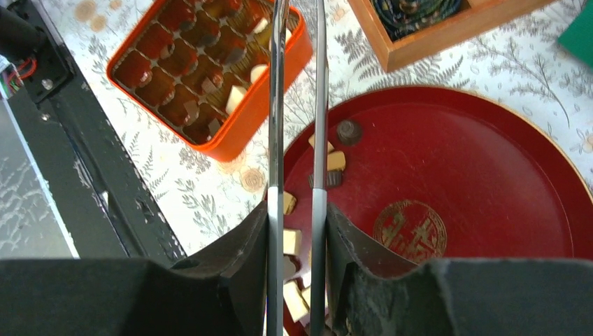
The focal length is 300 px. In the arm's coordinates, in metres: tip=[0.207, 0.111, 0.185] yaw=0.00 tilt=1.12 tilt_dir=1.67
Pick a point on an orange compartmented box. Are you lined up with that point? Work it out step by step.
Orange compartmented box: at (188, 66)
Going straight down, the gripper lands at: (297, 208)
Offset right in the image ~ -0.170 m
Offset up in the image ~ 0.195 m
Image right, in the arm's axes = (cos(yaw), sin(yaw)) = (cos(0.00), sin(0.00)) = (1.000, 0.000)
Image up, in the arm's axes = (-sin(yaw), cos(yaw)) = (0.000, 1.000)
Move = offset right * image right + offset up * image up = -0.170 * (1.000, 0.000) + 0.195 * (0.000, 1.000) = (-0.170, 0.195) m
Target = tip + move = (0.207, 0.111) + (-0.170, 0.195) = (0.037, 0.306) m
Distance to move = sqrt((-0.170)**2 + 0.195**2) = 0.259 m
Lined up (within 0.02 m)? 0.259 >= 0.02, so no
